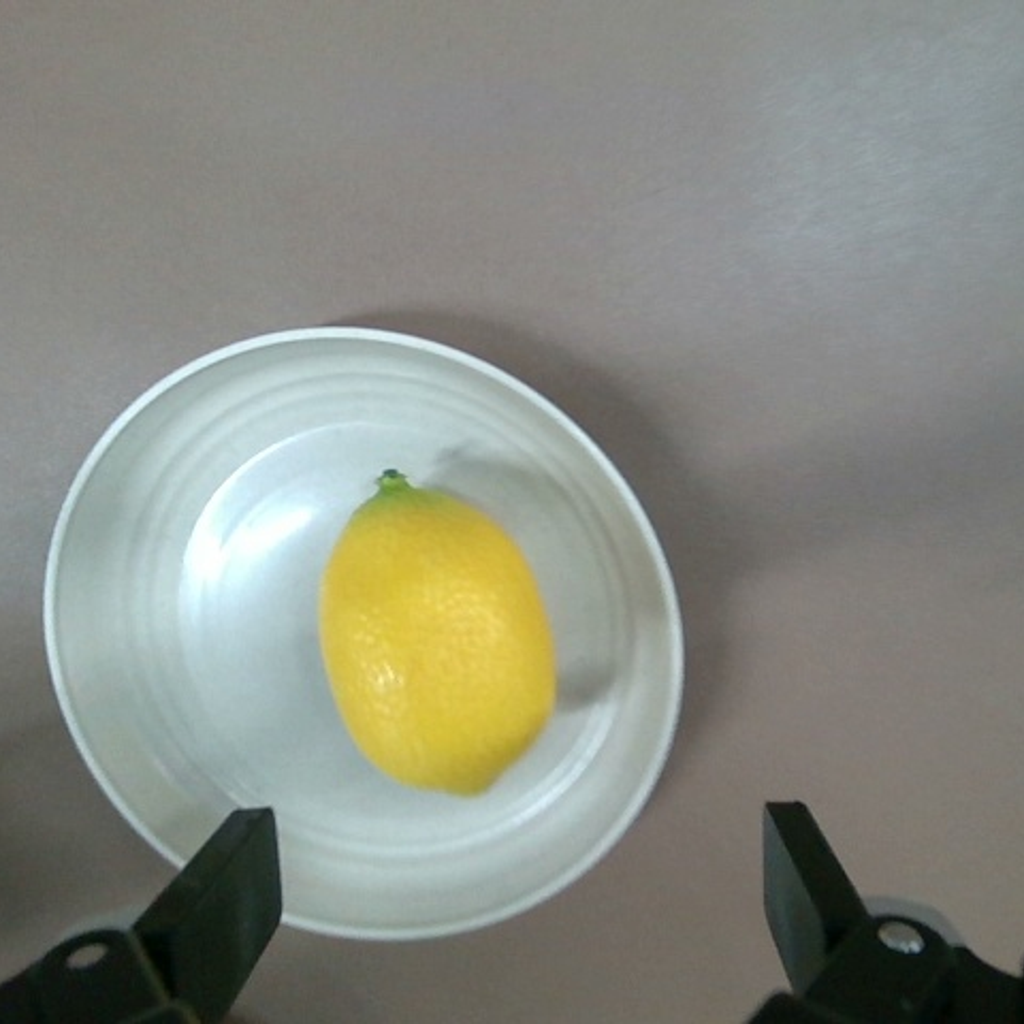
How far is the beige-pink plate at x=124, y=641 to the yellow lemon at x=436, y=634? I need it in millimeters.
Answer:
134 millimeters
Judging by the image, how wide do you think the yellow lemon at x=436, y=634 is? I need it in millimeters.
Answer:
68 millimeters
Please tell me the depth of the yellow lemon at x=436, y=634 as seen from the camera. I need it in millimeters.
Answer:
205 millimeters
